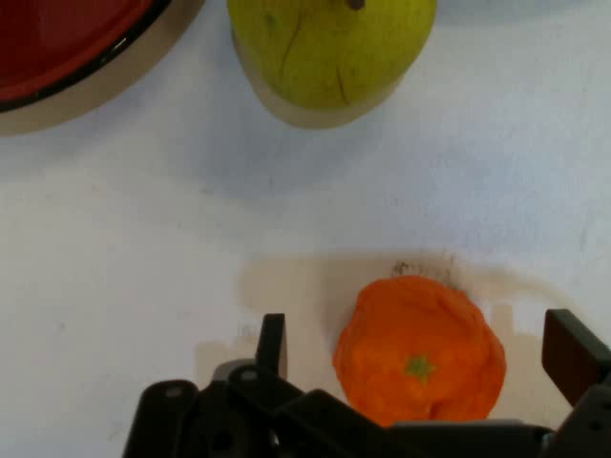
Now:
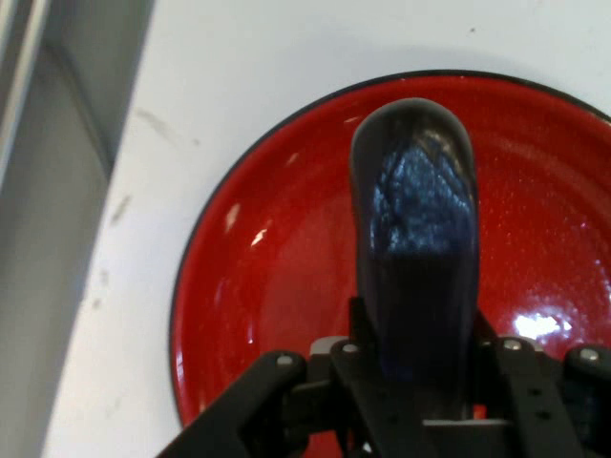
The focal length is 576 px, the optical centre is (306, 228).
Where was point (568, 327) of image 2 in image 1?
out of view
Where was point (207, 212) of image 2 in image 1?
out of view
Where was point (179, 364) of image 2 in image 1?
out of view
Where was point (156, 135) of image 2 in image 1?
out of view
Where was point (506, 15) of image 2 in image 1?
out of view
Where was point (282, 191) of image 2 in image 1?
out of view
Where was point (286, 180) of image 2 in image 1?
out of view
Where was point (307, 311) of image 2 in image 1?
out of view
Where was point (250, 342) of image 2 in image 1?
out of view
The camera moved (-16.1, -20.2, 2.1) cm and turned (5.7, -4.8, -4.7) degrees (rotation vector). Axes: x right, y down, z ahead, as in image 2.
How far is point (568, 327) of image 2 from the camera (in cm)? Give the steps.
Same point in image 1: out of view, so can't triangulate
Depth by eye ~ 26.6 cm
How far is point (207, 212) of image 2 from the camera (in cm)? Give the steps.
Same point in image 1: out of view, so can't triangulate
Depth by eye ~ 28.0 cm
